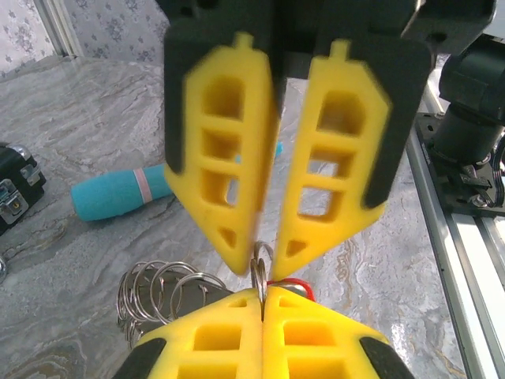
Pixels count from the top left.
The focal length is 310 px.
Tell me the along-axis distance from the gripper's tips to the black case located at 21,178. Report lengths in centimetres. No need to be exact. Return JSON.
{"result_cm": 21}
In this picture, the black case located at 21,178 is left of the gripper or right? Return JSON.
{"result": "left"}
